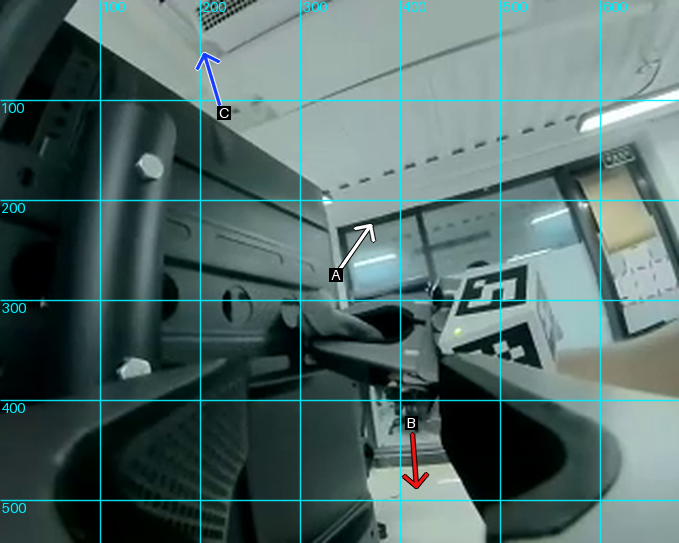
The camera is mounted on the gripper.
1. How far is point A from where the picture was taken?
Approx. 382 centimeters
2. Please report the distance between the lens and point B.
Approx. 264 centimeters
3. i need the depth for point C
Approx. 140 centimeters
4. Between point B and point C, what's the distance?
Approx. 360 centimeters
